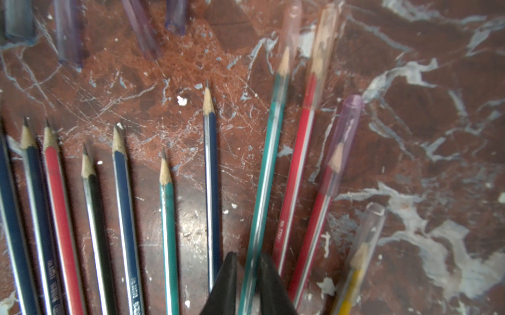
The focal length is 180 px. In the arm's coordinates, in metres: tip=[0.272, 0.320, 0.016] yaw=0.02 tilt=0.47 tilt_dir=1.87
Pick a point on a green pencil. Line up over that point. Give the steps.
Green pencil: at (270, 136)
Spot straight below the gripper: (248, 257)
Error right in the image ≈ 0.011 m
Error up in the image ≈ 0.062 m
Image right, in the arm's axes = (cos(yaw), sin(yaw)) = (cos(0.02), sin(0.02)) = (1.000, 0.020)
Image up, in the arm's axes = (-sin(yaw), cos(yaw)) = (-0.020, 1.000)
Move = error right × image right + error up × image up = 0.011 × (1.000, 0.020) + 0.062 × (-0.020, 1.000) = (0.010, 0.062) m
Target = tip + move = (0.272, 0.320) + (0.010, 0.062) = (0.282, 0.382) m
Distance to move = √(0.010² + 0.062²) = 0.063 m
Lined up before the move (within 0.02 m)? 0.063 ≥ 0.02, so no
